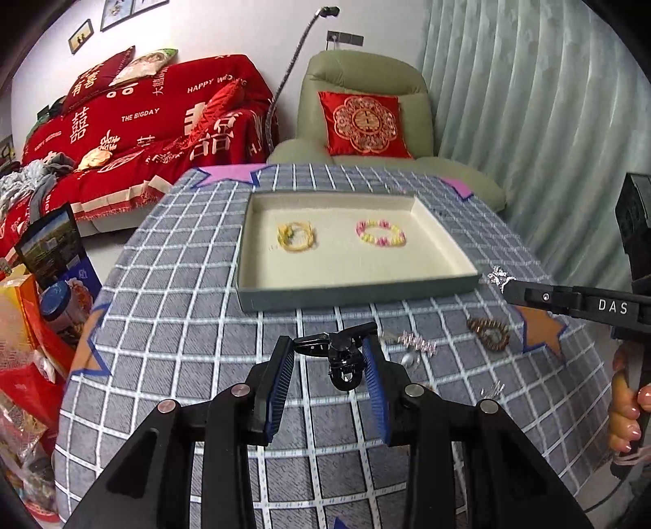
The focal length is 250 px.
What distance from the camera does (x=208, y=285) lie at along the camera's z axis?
0.263m

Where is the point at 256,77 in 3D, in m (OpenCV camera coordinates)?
(-0.448, -1.248, 1.138)

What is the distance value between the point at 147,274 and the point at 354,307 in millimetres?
263

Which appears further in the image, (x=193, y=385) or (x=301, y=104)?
(x=301, y=104)

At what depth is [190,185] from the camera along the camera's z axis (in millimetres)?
445

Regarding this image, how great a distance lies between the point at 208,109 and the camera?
846mm

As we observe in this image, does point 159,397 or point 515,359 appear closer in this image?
point 159,397

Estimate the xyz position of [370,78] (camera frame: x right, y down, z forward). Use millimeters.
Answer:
(224, -1072, 1017)

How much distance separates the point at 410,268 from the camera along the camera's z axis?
0.315 meters

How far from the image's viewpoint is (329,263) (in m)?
0.306

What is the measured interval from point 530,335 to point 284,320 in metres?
0.319

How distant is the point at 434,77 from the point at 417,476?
183.0cm

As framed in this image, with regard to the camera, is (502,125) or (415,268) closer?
(415,268)

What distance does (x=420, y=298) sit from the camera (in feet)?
0.916

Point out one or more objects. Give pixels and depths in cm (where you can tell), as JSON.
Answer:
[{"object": "green armchair", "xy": [418, 129], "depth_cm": 113.3}, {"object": "pink-and-yellow bead bracelet", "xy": [380, 232]}, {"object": "yellow bracelet", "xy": [296, 236]}, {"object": "shallow grey tray", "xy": [358, 293], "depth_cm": 24.9}]

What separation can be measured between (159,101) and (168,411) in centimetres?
177.8

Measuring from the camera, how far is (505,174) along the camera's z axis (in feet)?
2.777

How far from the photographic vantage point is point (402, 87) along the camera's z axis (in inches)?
41.88
